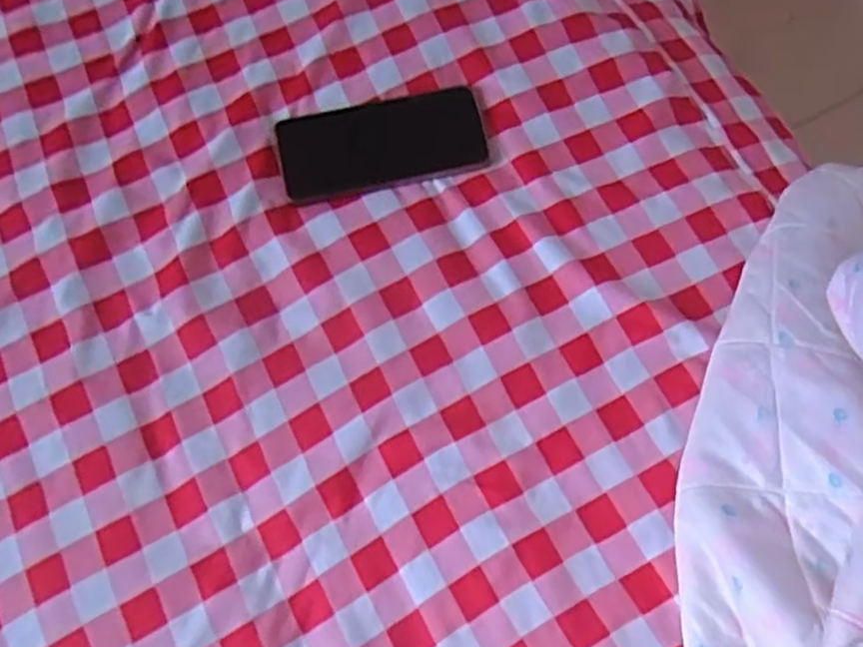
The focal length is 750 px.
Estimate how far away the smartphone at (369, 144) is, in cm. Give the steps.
Edges: (280, 165), (483, 124)
Physical span parallel to the image plane: about 16.6 cm
Apparent span = sqrt((483 - 280)^2 + (165 - 124)^2) = 207 px
Distance from the camera = focal length * physical span / apparent span = 750 * 16.6 / 207 = 60.1 cm
